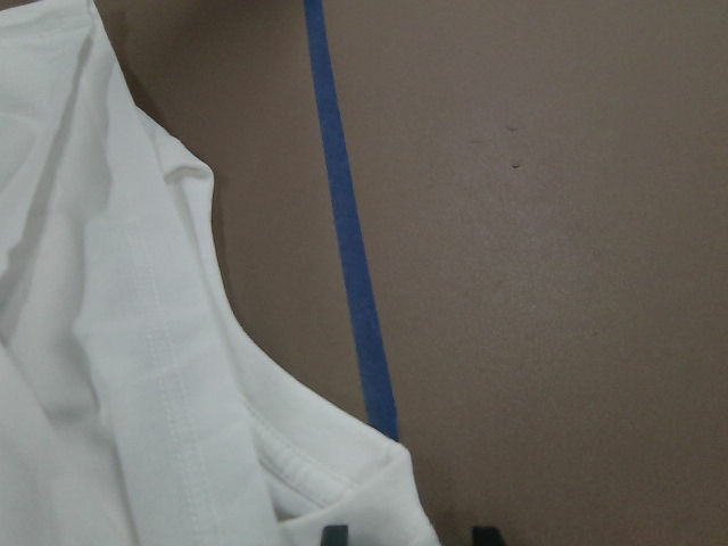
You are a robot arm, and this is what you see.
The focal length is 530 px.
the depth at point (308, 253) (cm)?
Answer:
Approximately 20.8 cm.
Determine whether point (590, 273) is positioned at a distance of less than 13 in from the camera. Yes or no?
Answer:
yes
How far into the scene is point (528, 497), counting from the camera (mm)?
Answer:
Roughly 157 mm.
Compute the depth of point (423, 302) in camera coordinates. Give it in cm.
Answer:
Point (423, 302) sits about 19.3 cm away.
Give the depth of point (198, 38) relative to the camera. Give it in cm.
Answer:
It's roughly 28.3 cm from the lens.
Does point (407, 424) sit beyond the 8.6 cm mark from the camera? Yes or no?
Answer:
yes
